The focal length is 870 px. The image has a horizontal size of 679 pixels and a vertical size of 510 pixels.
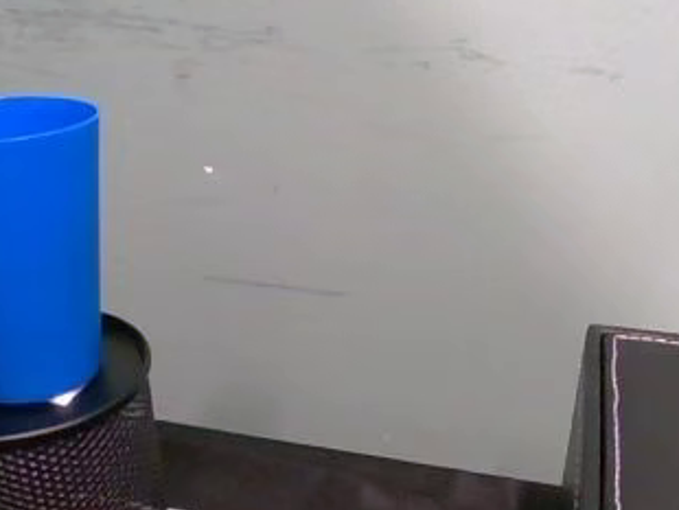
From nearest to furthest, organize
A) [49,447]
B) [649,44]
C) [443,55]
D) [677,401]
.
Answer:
[49,447]
[677,401]
[649,44]
[443,55]

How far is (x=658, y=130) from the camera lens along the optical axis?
0.562m

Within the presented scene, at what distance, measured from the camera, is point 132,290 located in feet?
2.391

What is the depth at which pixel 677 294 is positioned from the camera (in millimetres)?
597

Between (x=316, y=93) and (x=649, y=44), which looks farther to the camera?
(x=316, y=93)

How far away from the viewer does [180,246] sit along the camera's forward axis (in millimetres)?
698

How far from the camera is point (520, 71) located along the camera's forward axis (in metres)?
0.574

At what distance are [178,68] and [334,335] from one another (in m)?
0.233

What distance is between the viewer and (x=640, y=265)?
0.597 m

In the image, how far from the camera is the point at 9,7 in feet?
2.173

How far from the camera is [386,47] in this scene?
59.2 centimetres

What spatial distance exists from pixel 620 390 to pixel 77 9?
519 millimetres

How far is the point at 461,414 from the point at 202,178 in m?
0.275

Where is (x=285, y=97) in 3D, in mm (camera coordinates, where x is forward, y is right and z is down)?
(626, -38, -110)

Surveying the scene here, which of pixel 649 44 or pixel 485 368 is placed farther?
pixel 485 368

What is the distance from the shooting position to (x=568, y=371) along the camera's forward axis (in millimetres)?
643

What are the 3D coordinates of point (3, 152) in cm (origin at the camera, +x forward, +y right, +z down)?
(21.8, -8.5, -2.6)

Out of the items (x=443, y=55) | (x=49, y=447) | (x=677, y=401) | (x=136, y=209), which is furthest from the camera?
(x=136, y=209)

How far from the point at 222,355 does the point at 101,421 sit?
48.2 centimetres

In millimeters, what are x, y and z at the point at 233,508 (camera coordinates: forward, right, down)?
(353, -45, 107)

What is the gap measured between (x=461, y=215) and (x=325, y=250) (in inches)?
4.24

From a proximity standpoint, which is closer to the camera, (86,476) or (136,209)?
(86,476)

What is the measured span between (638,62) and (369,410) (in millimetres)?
331
